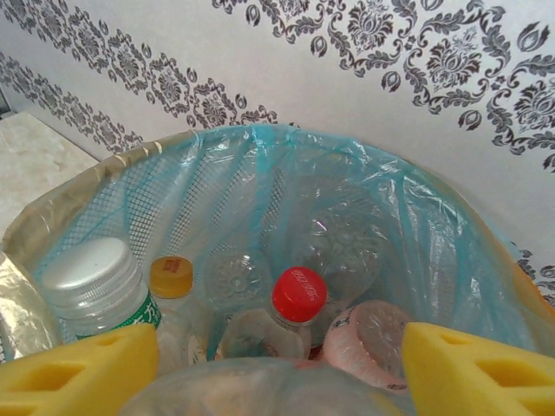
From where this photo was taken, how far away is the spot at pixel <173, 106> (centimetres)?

37.9 cm

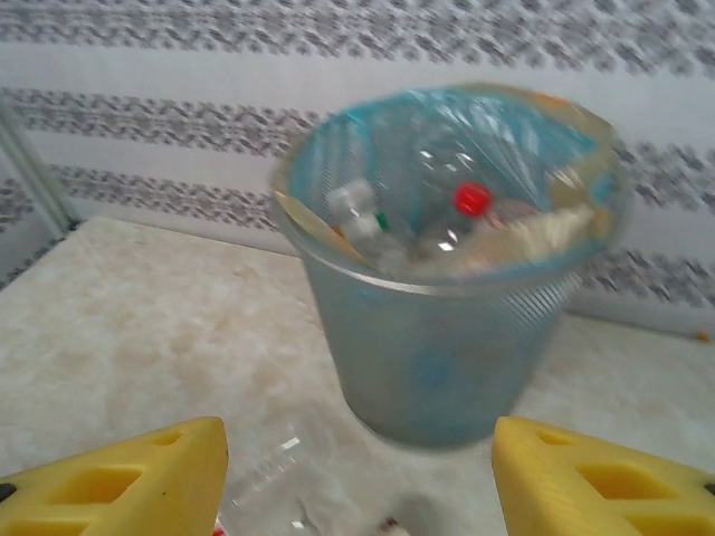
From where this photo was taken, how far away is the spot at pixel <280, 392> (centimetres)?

52.7 cm

